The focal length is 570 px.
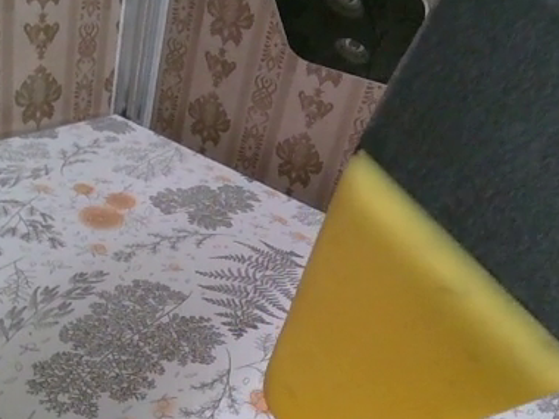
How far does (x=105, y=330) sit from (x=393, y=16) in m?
0.341

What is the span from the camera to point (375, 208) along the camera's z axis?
2.67 inches

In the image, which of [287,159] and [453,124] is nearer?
[453,124]

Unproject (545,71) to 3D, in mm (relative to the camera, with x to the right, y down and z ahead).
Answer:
(25, -13, 55)

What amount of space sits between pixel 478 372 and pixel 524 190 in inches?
0.83

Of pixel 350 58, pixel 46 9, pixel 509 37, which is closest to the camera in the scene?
pixel 509 37

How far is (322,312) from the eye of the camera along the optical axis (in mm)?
77

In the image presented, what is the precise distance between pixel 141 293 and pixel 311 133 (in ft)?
1.143

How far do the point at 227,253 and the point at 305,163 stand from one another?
0.238 meters

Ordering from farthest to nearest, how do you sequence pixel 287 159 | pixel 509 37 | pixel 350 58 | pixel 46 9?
pixel 287 159
pixel 46 9
pixel 350 58
pixel 509 37

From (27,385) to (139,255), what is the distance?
17.4cm

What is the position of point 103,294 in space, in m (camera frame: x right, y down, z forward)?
(-0.136, 0.067, 0.446)

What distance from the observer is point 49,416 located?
1.095ft

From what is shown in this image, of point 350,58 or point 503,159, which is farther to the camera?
point 350,58

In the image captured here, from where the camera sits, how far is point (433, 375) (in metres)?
0.067

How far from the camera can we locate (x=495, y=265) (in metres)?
0.062

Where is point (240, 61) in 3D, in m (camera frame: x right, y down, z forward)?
(-0.048, -0.186, 0.748)

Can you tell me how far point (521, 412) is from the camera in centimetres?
44.3

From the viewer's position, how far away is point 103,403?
13.86 inches

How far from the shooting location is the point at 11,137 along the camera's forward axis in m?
0.688

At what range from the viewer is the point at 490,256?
0.204ft

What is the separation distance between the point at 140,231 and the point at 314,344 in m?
0.478

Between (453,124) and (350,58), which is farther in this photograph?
(350,58)
